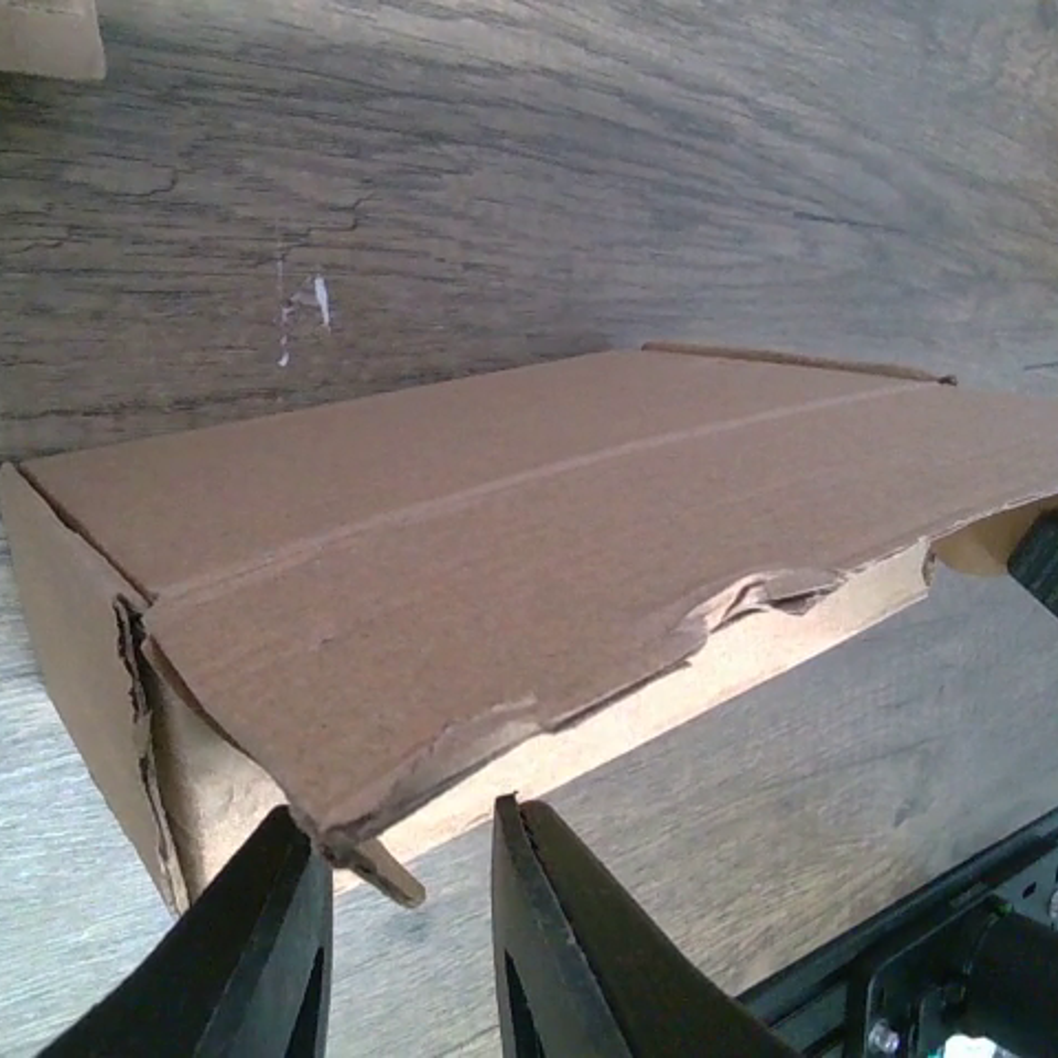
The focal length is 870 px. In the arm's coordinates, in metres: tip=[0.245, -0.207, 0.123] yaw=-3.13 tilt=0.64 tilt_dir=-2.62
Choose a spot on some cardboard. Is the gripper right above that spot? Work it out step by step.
Cardboard: pixel (391, 611)
Where the gripper would land: (127, 636)
Gap right in the image ≈ 0.001 m
Gap up in the image ≈ 0.026 m
Image right, in the arm's axes = (cos(yaw), sin(yaw)) = (cos(-3.13), sin(-3.13)) = (-1.000, -0.012)
Image up, in the arm's axes = (-sin(yaw), cos(yaw)) = (0.012, -1.000)
Move = gap right · image right + gap up · image up = 0.001 · (-1.000, -0.012) + 0.026 · (0.012, -1.000) = (-0.001, -0.026) m
New position = tip + move = (0.245, -0.207) + (-0.001, -0.026) = (0.244, -0.233) m
Distance to move = √((-0.001)² + (-0.026)²) = 0.026 m
Lined up (within 0.02 m)? 0.026 ≥ 0.02, so no
